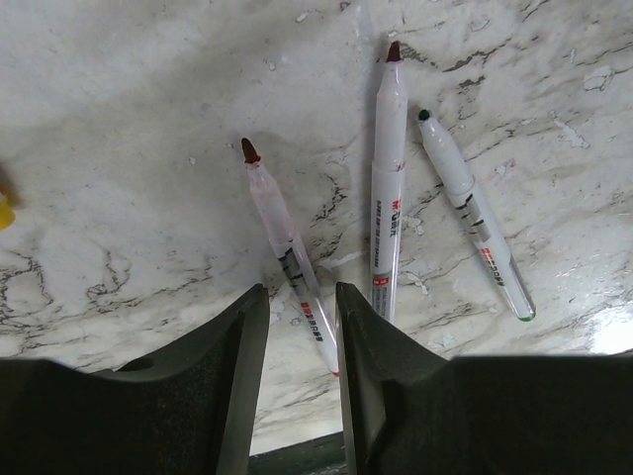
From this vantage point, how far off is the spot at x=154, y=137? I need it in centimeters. 10.2 centimeters
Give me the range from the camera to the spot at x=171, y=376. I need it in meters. 0.060 meters
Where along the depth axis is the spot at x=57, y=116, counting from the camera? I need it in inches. 3.7 inches
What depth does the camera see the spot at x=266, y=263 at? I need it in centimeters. 14.3 centimeters
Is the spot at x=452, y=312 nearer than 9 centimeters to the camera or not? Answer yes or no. no
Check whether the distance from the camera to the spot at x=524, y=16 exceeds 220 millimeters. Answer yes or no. no
